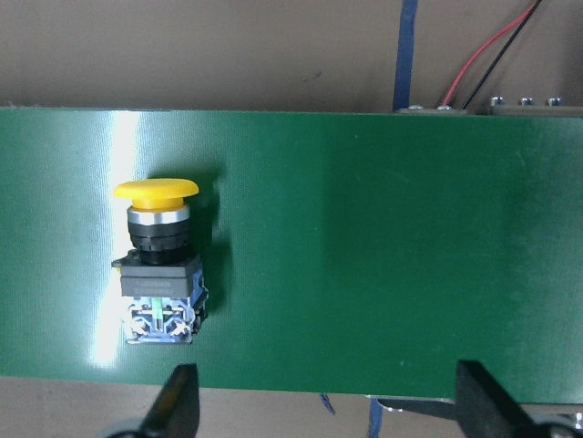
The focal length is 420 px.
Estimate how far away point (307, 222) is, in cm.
22.1
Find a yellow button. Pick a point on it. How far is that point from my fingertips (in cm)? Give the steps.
Where the fingertips would meet: at (324, 371), depth ≈ 16.0 cm
Yellow button: at (157, 193), depth ≈ 19.3 cm
Forward = object depth - fingertip depth = 19.3 - 16.0 = 3.3 cm
Right of the fingertips ≈ -7.4 cm
Down from the fingertips ≈ -6.9 cm
Total distance = √(forward² + right² + down²) = √(3.3² + (-7.4)² + (-6.9)²) = 10.6 cm
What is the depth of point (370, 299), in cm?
22.5
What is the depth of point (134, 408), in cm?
31.8
